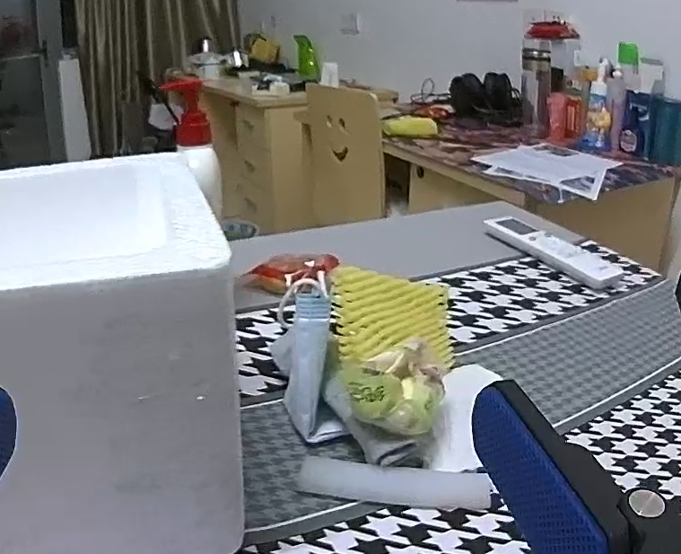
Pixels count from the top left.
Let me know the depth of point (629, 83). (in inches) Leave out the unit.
44.9
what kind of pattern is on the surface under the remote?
It's a black, white and grey houndstooth pattern with plain grey bands.
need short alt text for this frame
Cluttered table with a white box, face mask and remote
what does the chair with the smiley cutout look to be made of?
light-coloured wood
